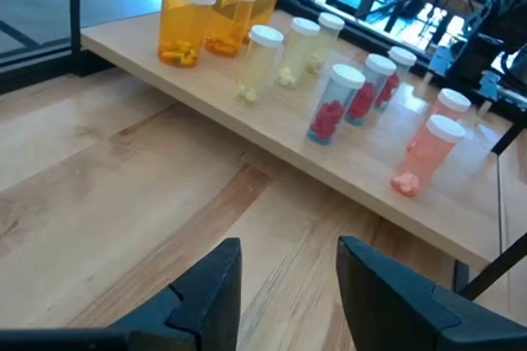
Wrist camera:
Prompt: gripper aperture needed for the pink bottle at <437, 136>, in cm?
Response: About 2 centimetres

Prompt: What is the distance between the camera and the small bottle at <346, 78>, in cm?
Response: About 28 centimetres

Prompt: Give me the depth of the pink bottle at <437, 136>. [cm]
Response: About 27 centimetres

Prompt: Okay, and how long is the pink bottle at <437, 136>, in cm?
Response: About 6 centimetres

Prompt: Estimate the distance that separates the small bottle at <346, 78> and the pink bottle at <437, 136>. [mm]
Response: About 75 millimetres

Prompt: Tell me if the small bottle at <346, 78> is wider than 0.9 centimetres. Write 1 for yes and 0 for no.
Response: 1

